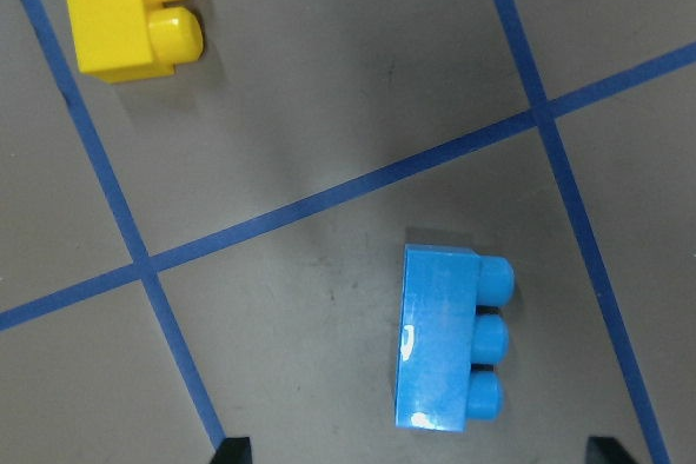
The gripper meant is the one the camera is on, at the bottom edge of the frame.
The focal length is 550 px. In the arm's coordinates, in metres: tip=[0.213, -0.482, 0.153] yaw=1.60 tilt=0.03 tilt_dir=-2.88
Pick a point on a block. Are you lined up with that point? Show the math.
Block: at (443, 390)
Going straight down, the gripper lands at: (407, 340)
Gap right in the image ≈ 0.018 m
Gap up in the image ≈ -0.028 m
Image right, in the arm's axes = (cos(yaw), sin(yaw)) = (cos(1.60), sin(1.60)) = (-0.029, 1.000)
Image up, in the arm's axes = (-sin(yaw), cos(yaw)) = (-1.000, -0.029)
Move = gap right * image right + gap up * image up = 0.018 * (-0.029, 1.000) + (-0.028) * (-1.000, -0.029) = (0.027, 0.019) m
New position = tip + move = (0.213, -0.482) + (0.027, 0.019) = (0.240, -0.463) m
Distance to move = sqrt(0.027^2 + 0.019^2) = 0.033 m
Lined up (within 0.02 m)? 0.033 >= 0.02, so no
